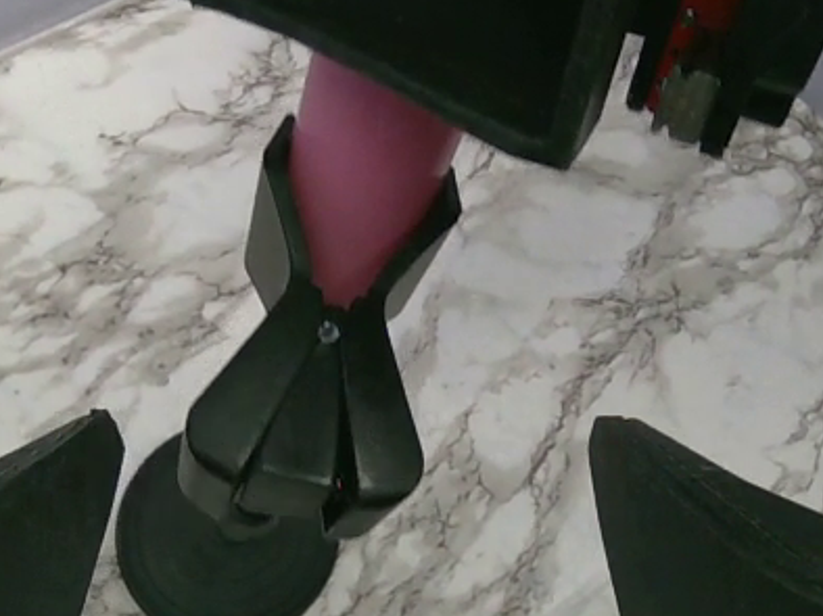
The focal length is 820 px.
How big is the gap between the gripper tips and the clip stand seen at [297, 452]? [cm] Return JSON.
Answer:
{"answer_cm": 1.5}
